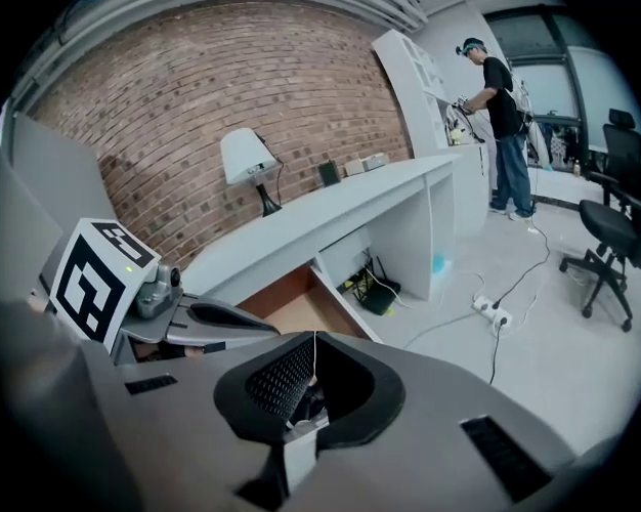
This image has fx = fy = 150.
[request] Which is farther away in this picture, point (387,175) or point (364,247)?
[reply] point (364,247)
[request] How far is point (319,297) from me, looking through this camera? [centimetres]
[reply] 43.1
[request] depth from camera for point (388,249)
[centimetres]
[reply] 85.3
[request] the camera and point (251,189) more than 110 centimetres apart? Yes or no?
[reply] No
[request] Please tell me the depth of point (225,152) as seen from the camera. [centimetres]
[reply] 46.5
